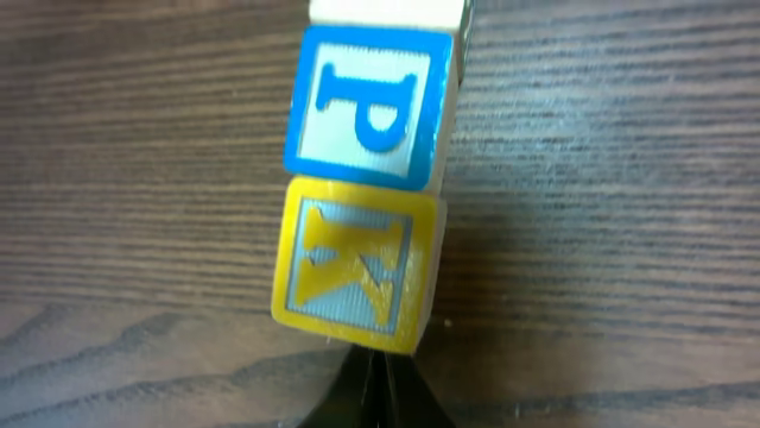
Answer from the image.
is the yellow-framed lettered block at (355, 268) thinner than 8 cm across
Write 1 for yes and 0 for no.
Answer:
1
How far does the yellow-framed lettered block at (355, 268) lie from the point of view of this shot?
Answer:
0.074 m
